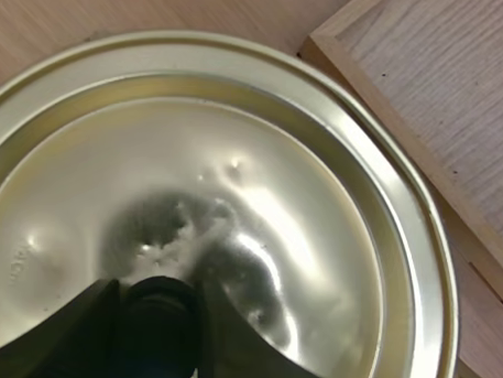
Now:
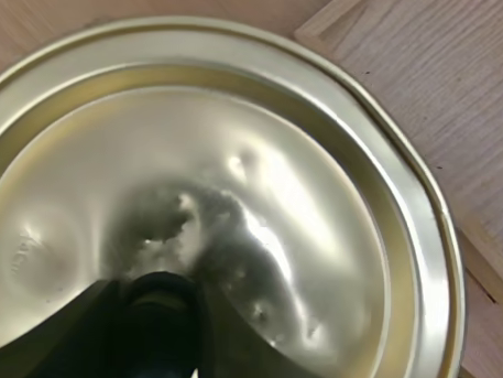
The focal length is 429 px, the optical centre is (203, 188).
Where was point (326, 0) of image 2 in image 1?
[342, 1]
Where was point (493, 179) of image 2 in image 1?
out of view
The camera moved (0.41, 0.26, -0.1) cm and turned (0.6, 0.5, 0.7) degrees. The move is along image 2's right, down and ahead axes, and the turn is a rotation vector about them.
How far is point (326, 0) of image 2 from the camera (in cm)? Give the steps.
Match in image 1: (342, 1)
Lens distortion: small
Without the rotation = (342, 1) rotated by (-0.6, -0.5, -0.7) degrees = (335, 5)
Disparity in x = 335 - 326 = 9 px, too small to triangulate
Depth ≈ 20.9 cm
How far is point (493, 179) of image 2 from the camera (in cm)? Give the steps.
Match in image 1: out of view, so can't triangulate
Depth ≈ 19.8 cm
